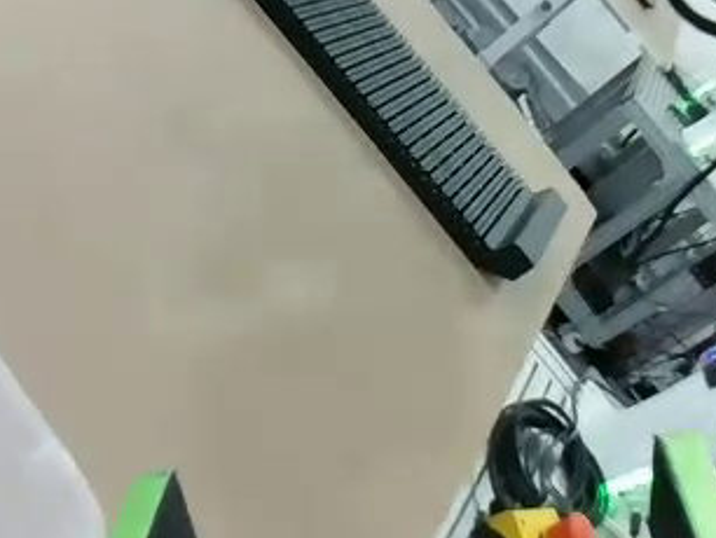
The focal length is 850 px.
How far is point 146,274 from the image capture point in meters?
0.506

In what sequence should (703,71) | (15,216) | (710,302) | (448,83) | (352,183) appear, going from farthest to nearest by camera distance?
(703,71), (710,302), (448,83), (352,183), (15,216)

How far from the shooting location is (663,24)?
2.592 m

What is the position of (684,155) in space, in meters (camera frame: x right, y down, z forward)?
(0.962, -0.327, 2.361)

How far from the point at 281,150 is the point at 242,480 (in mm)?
298

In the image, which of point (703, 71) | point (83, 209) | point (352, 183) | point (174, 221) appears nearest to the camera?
point (83, 209)

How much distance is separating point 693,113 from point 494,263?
2224 mm

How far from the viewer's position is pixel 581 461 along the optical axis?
37.48 inches

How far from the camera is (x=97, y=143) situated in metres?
0.533

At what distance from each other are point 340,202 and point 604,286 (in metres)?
2.237

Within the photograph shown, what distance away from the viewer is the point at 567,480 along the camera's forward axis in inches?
36.87

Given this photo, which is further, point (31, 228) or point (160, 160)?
point (160, 160)

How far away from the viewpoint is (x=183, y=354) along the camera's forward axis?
0.496m

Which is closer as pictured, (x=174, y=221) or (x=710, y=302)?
(x=174, y=221)

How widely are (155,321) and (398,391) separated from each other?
0.671 feet

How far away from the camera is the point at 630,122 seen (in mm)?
2400

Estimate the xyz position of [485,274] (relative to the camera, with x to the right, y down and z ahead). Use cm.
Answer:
(12.2, 0.6, 80.4)

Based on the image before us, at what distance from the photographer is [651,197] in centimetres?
246.3

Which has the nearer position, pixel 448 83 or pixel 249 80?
pixel 249 80

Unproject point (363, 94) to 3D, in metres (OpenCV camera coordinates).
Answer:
(0.006, -0.163, 0.782)

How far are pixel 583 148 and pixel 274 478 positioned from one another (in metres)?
2.247

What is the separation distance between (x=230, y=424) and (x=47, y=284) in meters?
0.134

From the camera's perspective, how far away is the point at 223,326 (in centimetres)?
53.1
